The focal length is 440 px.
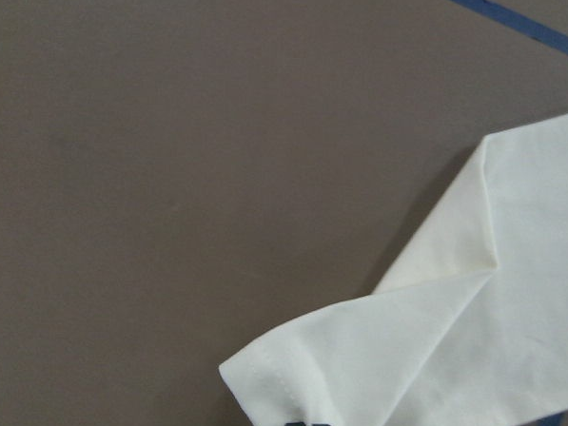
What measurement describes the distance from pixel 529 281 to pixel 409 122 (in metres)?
0.098

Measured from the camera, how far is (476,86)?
23.3 centimetres

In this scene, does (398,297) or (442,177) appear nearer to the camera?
(398,297)

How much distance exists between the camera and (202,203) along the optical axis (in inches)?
8.20

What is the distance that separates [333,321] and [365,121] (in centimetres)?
10.3

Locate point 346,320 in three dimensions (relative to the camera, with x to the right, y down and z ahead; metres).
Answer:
(0.025, 0.044, 0.180)

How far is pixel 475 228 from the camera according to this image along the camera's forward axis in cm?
21.5

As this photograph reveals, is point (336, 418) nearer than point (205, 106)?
Yes

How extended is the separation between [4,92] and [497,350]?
26.1 cm

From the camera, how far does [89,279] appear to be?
0.197m

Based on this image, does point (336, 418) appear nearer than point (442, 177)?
Yes

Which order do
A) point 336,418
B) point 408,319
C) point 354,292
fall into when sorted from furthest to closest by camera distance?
point 354,292
point 408,319
point 336,418

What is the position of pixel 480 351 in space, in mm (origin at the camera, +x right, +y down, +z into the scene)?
(91, 64, 206)

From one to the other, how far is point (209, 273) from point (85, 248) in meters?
0.057

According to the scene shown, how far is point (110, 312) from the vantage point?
196mm

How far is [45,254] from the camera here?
19.7cm

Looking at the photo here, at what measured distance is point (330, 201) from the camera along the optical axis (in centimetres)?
21.5

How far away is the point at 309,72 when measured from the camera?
0.735ft

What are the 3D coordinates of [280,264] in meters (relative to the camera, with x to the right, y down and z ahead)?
(-0.002, 0.024, 0.208)

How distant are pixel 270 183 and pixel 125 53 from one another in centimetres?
9.5

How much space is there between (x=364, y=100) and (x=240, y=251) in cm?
9.9

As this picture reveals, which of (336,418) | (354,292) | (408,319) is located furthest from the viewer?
(354,292)

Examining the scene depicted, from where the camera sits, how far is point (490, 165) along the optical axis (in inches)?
8.81
